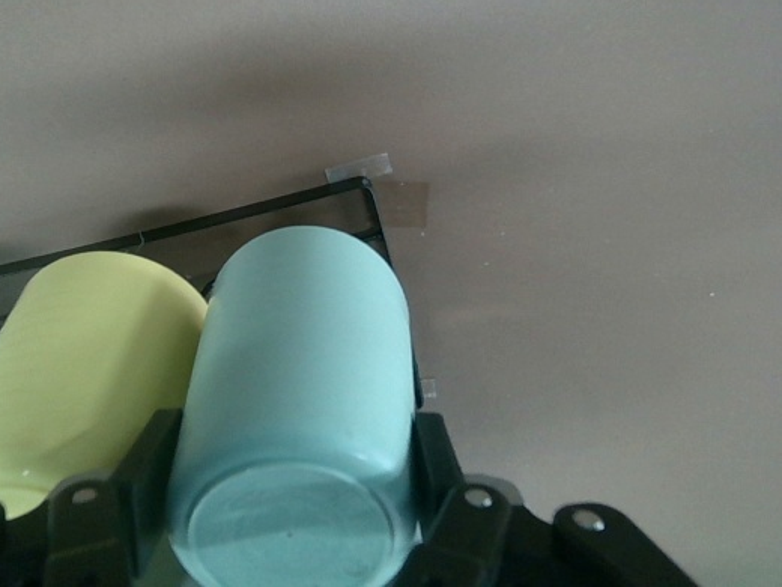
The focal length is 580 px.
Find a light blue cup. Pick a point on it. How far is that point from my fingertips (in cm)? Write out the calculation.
Where the fingertips would meet: at (302, 440), depth ≈ 16.4 cm
Light blue cup: at (292, 480), depth ≈ 11.6 cm
Ahead = object depth - fingertip depth = 11.6 - 16.4 = -4.8 cm
Right of the fingertips ≈ 0.1 cm
Down from the fingertips ≈ -0.9 cm
Distance = sqrt(ahead^2 + right^2 + down^2) = sqrt((-4.8)^2 + 0.1^2 + (-0.9)^2) = 4.9 cm
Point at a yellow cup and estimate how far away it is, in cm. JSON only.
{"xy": [93, 349], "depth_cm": 16.2}
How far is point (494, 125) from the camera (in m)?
0.265
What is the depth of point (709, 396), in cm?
32.5
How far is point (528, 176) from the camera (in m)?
0.274
